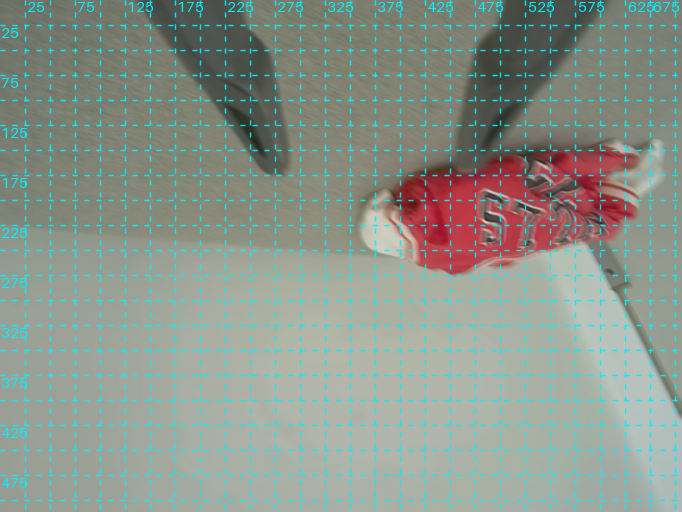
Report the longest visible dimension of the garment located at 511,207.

approximately 327 mm

